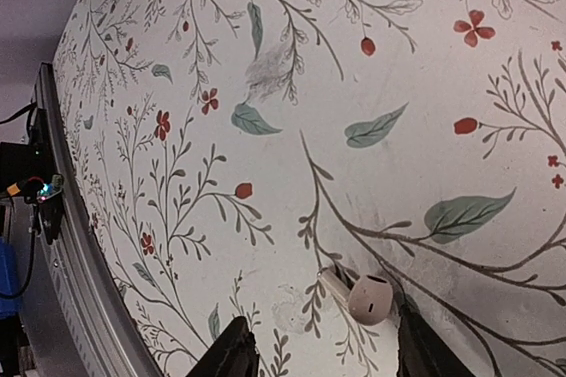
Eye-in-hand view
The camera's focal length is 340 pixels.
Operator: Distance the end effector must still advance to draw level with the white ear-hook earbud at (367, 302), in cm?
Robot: 1.4
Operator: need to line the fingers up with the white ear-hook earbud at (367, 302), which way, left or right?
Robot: right
